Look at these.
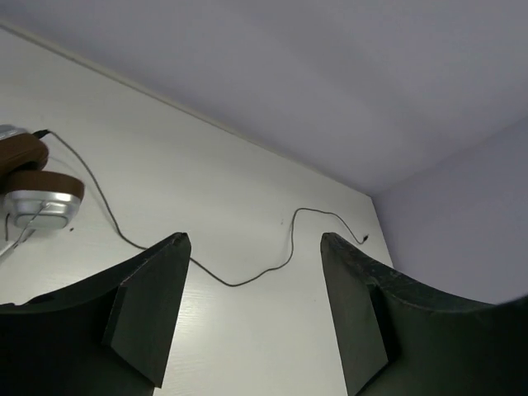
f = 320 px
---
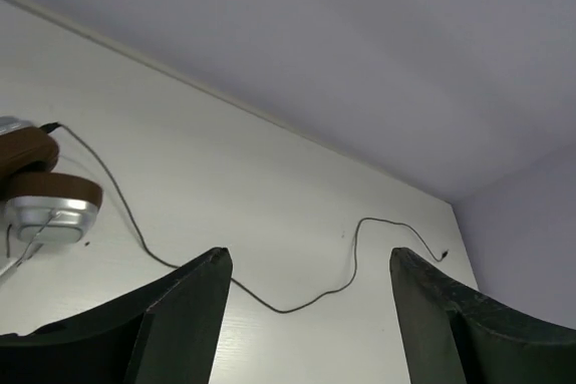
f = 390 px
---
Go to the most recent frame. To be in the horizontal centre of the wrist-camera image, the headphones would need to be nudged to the right.
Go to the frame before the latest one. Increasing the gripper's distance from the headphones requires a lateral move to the right.
